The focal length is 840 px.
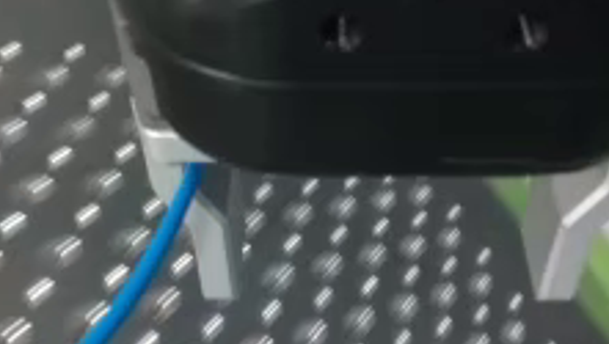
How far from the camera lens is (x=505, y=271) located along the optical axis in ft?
0.96

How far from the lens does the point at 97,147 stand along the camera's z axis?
0.24 meters

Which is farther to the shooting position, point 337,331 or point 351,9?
point 337,331

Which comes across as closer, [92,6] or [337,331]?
[337,331]

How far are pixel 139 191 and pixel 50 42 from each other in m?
0.06

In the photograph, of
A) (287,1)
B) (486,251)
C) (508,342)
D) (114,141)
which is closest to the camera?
(287,1)

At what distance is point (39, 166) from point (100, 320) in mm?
59

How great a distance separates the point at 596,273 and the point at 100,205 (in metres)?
0.20

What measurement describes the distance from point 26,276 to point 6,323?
14mm

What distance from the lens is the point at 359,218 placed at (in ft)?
0.90

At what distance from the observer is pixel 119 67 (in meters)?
0.27

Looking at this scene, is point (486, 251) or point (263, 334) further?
point (486, 251)

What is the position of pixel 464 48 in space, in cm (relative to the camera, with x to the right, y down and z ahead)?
(1.5, -1.2, 8.0)

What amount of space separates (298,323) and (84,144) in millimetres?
78

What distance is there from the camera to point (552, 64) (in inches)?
3.19

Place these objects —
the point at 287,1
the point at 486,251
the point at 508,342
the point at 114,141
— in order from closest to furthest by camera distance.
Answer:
the point at 287,1
the point at 114,141
the point at 508,342
the point at 486,251

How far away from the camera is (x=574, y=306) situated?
0.30 m

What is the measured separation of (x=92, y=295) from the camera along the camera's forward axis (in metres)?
0.20

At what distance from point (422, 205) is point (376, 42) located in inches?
8.63

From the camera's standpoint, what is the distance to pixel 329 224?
0.867 ft

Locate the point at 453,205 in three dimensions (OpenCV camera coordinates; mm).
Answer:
(54, 12, 304)

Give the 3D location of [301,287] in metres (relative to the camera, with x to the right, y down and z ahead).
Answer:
(-0.001, 0.033, 0.240)

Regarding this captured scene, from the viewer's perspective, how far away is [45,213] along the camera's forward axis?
21.6cm
